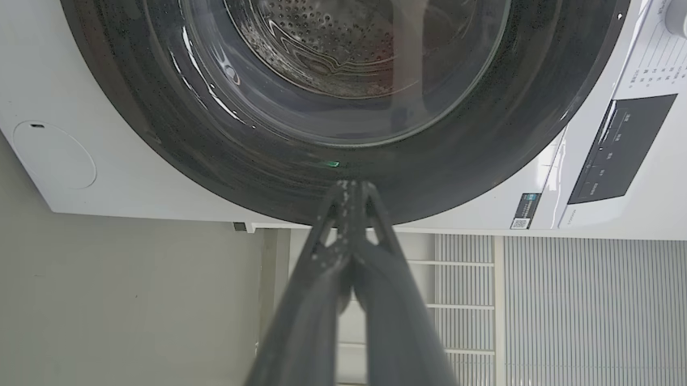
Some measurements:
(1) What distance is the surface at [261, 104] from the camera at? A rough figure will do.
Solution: 45 centimetres.
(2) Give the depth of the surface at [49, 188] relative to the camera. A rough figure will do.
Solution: 57 centimetres.
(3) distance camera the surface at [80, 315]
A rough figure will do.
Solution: 70 centimetres.
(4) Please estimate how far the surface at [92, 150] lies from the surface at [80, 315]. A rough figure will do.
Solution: 35 centimetres.
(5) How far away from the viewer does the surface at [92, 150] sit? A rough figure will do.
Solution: 51 centimetres.
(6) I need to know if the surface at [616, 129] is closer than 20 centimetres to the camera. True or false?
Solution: False.
